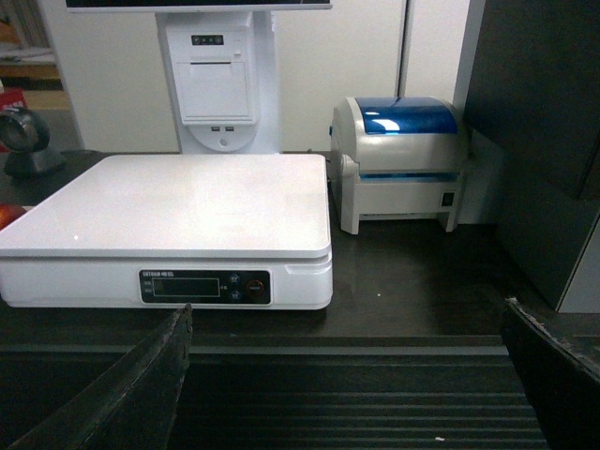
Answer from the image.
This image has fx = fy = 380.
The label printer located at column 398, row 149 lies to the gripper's right.
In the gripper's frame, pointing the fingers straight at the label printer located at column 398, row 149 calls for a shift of 10 cm to the right and 8 cm down.
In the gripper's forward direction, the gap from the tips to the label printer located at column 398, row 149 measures 41 cm.
